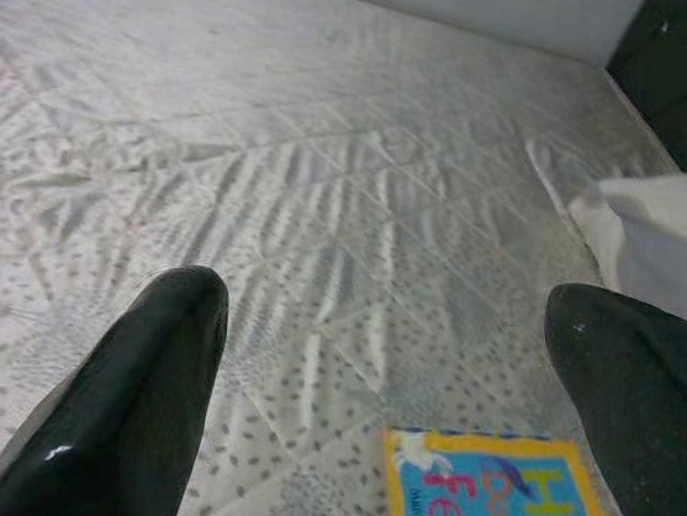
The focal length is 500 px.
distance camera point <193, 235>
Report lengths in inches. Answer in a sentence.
The camera sees point <193, 235> at a depth of 21.5 in.
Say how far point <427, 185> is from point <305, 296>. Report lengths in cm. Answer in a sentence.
The direct distance between point <427, 185> and point <305, 296> works out to 30.3 cm.
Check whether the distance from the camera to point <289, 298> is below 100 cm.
yes
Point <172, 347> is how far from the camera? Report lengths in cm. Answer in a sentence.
Seen from the camera, point <172, 347> lies at a depth of 7.2 cm.
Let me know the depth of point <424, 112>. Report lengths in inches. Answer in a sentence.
From where the picture was taken, point <424, 112> is about 35.4 in away.
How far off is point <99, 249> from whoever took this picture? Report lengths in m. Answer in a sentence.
The distance from the camera to point <99, 249> is 0.506 m.
